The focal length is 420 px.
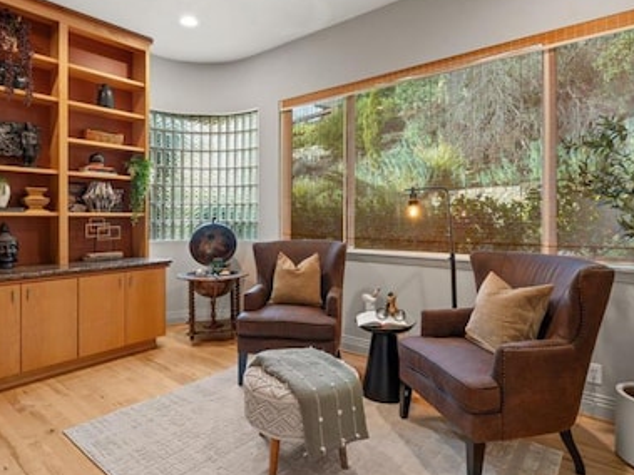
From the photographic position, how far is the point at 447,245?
3.31 meters

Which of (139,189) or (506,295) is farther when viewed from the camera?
(139,189)

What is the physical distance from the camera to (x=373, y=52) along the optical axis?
11.9ft

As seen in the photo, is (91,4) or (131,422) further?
(91,4)

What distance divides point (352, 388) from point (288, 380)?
0.31 meters

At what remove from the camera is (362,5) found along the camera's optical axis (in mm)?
3493

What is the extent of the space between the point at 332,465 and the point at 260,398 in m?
0.51

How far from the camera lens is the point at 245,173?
15.3 ft

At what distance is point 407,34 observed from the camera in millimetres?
3430

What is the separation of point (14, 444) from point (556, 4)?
4.17 metres

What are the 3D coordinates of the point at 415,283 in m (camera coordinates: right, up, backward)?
(0.77, -0.36, -3.41)

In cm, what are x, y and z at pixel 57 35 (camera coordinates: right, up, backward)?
(-218, 169, -334)

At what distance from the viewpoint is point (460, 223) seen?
10.6 feet

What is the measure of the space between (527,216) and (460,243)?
0.49 metres

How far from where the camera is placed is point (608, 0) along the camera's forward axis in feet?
8.63

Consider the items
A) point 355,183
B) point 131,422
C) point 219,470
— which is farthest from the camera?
point 355,183

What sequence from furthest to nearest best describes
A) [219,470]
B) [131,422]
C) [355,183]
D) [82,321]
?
1. [355,183]
2. [82,321]
3. [131,422]
4. [219,470]

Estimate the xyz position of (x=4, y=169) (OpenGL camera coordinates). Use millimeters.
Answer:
(-2413, 525, -3077)

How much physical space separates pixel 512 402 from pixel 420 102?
7.63ft

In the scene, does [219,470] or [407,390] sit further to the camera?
[407,390]

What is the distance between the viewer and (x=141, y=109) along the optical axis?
4.00 m

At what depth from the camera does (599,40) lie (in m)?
2.69

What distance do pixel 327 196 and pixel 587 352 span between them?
96.6 inches
